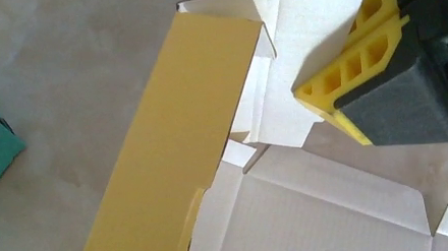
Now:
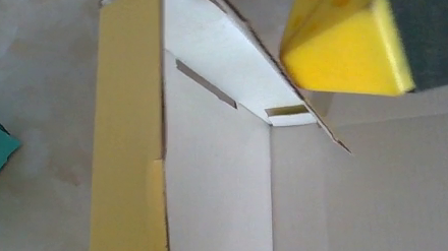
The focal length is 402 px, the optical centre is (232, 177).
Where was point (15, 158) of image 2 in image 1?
[20, 158]
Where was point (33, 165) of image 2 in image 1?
[36, 165]
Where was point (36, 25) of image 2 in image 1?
[42, 36]
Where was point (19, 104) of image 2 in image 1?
[25, 108]
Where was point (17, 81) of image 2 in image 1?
[23, 87]
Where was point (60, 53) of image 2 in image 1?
[64, 62]
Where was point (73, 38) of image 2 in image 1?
[77, 49]
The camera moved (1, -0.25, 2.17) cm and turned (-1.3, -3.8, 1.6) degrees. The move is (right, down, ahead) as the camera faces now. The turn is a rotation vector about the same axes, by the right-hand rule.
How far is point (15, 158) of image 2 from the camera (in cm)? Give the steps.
Match in image 1: (20, 158)
Lens distortion: small
Without the rotation = (20, 158) rotated by (1.3, 3.8, -1.6) degrees = (52, 155)
Disparity in x = 52 - 15 = 37 px
Pixels from centre = 52 - 232 = -180 px
Depth = (focal length · move right - pixels from centre · move ahead) / disparity = (402 · 1 - (-180) · 2.17) / 37 = (402 - (-390.6)) / 37 = 792.6 / 37 = 21.4 cm
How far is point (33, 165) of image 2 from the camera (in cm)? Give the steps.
Match in image 1: (36, 165)
Lens distortion: small
Without the rotation = (36, 165) rotated by (1.3, 3.8, -1.6) degrees = (68, 161)
Disparity in x = 68 - 33 = 35 px
Pixels from centre = 68 - 232 = -164 px
Depth = (focal length · move right - pixels from centre · move ahead) / disparity = (402 · 1 - (-164) · 2.17) / 35 = (402 - (-355.88)) / 35 = 757.88 / 35 = 21.7 cm
